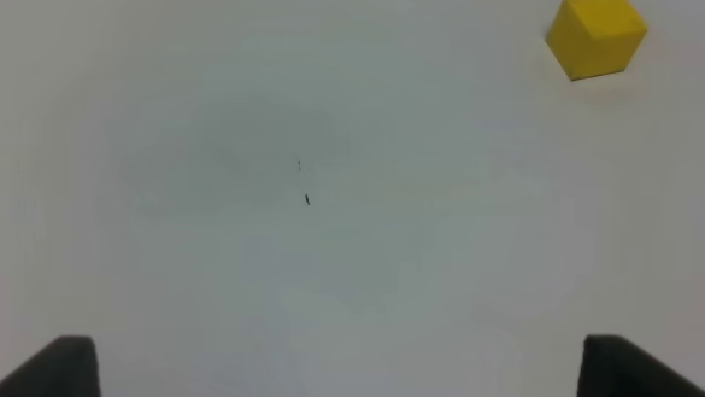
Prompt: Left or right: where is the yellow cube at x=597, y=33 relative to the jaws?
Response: Right.

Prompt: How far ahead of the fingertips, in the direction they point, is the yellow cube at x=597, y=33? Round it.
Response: About 34 centimeters.

